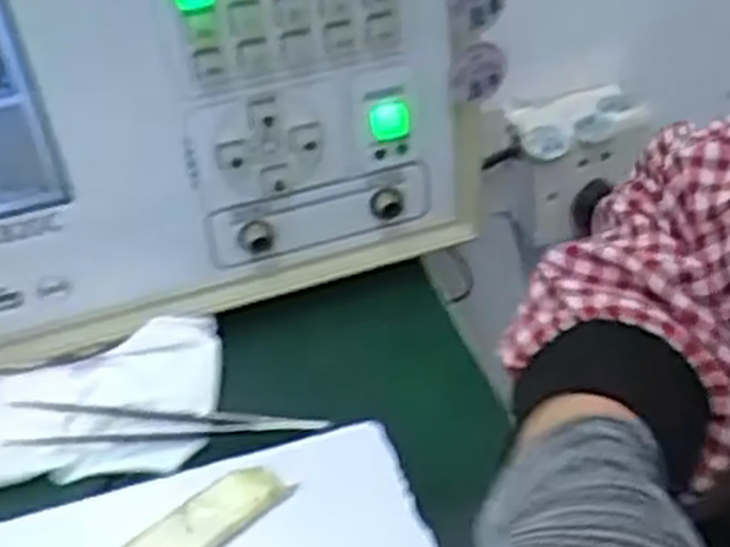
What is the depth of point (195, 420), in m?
0.407
